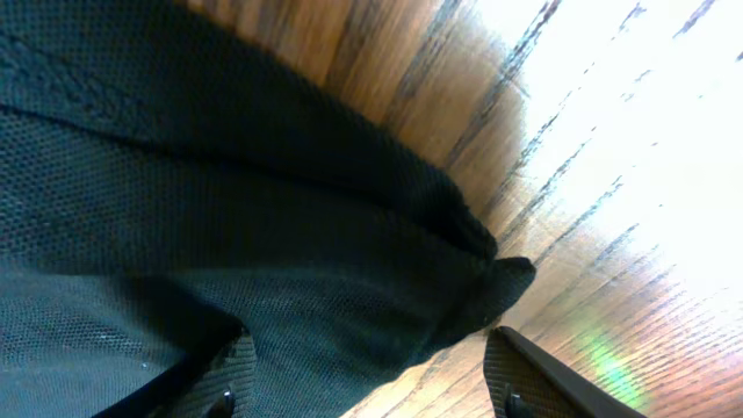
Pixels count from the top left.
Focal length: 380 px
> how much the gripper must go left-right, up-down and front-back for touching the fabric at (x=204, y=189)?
The hand-frame displacement from the fingertips to the fabric at (x=204, y=189) is 26 mm to the left, 49 mm up and 16 mm back.
